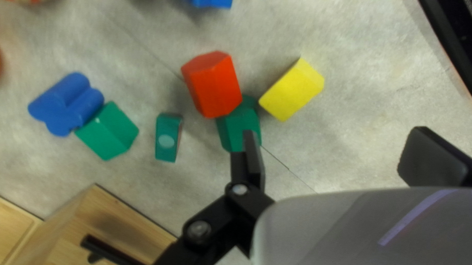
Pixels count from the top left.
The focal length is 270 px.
Question: Sweeping a sheet leftward across the whole view, which ends up covered first: the green block at 109,133 or the red block at 209,72?
Answer: the red block

Question: If a tool sweeps the red block at 209,72 rightward in the camera image, does the red block at 209,72 get closer to the yellow block at 299,86?
Answer: yes

Question: If the green block at 109,133 were pushed straight toward the yellow block at 299,86, which way would it move from the camera's view, left or right?
Answer: right

Question: Trimming the image upward from its lower edge, which of the red block at 209,72 or the green block at 109,133 is the first to be trimmed off?
Answer: the green block

